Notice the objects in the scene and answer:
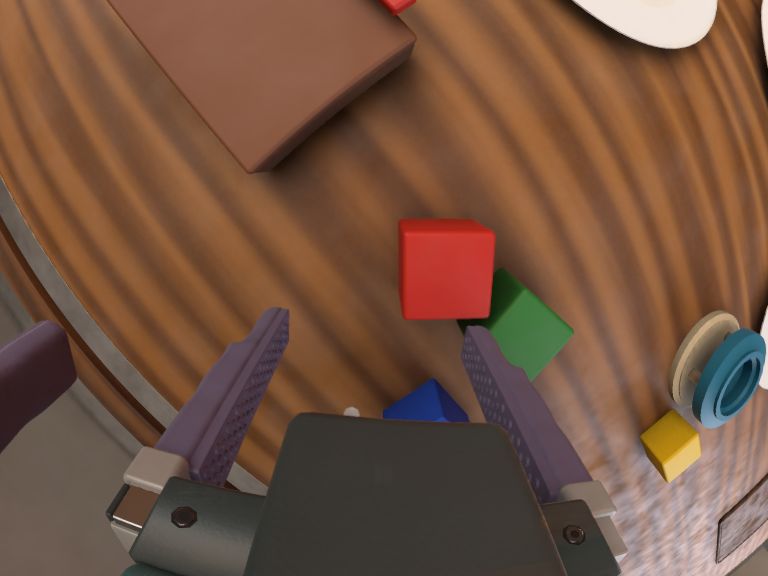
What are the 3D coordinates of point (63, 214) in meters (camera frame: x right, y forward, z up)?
(-0.268, 0.223, 0.062)

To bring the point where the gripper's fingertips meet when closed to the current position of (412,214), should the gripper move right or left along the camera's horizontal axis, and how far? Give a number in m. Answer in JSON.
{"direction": "right", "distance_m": 0.021}

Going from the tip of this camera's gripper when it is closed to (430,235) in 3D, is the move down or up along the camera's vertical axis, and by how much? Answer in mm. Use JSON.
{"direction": "up", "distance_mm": 48}

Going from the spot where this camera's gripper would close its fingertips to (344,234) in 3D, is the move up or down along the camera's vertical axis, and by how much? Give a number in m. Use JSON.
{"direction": "up", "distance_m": 0.056}

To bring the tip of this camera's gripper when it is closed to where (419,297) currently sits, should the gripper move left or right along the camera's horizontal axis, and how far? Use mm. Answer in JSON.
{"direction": "right", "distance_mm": 22}

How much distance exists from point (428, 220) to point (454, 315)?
6.2cm

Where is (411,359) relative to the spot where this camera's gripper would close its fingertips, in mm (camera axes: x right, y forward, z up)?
(23, 98, -31)

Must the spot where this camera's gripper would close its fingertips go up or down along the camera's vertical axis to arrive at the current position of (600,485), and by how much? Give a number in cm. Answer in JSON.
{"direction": "down", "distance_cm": 2.7}

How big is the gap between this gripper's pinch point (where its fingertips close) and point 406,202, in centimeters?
10.0

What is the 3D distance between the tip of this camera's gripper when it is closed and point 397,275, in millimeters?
84

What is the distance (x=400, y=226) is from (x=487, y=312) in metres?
0.070

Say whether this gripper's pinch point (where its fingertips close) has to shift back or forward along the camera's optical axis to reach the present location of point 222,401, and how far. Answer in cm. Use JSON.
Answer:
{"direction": "back", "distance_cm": 7.4}

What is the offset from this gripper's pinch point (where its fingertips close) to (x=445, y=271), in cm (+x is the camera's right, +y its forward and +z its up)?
(3.6, 2.5, 3.0)

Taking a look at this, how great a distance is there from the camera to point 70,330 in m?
0.247

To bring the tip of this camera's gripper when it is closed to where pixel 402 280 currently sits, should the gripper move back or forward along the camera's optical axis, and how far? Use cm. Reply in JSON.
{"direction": "forward", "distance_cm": 3.0}

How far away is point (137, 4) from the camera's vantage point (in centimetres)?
14.6

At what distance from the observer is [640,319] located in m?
0.260

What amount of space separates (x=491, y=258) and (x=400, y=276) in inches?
2.11

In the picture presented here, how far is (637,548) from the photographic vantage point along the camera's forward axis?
398mm

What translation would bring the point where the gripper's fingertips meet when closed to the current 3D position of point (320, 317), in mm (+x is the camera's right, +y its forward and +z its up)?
(-41, 87, 1)
